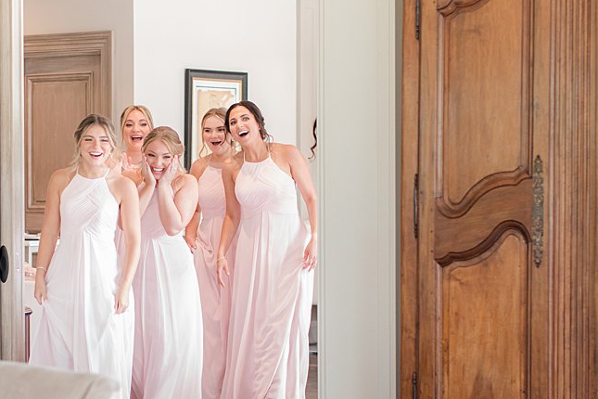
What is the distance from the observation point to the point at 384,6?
4855mm

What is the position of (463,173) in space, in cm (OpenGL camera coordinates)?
(56, 9, -437)

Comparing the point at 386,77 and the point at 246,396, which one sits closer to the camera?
the point at 386,77

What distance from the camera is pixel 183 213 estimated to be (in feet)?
21.8

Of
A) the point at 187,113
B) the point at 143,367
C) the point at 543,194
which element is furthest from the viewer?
the point at 187,113

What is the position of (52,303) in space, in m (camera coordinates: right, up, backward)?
(-1.15, -0.49, -5.78)

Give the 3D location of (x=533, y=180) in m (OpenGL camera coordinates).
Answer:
(0.77, 0.06, -4.24)

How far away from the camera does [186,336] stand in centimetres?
619

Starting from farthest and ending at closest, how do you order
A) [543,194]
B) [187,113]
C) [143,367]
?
[187,113] > [143,367] > [543,194]

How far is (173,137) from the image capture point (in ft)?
20.8

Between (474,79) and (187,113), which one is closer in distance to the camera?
(474,79)

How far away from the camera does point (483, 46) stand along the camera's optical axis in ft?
14.2

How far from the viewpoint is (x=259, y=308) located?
269 inches

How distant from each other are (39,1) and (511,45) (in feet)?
20.0

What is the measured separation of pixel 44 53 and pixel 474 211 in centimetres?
596

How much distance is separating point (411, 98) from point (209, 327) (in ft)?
9.59

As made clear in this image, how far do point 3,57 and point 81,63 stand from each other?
3954 mm

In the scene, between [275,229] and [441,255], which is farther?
[275,229]

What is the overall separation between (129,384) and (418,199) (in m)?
2.26

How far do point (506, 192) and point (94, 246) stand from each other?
222 centimetres

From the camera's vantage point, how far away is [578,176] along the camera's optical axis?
13.7 feet

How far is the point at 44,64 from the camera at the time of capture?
379 inches

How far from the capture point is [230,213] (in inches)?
274
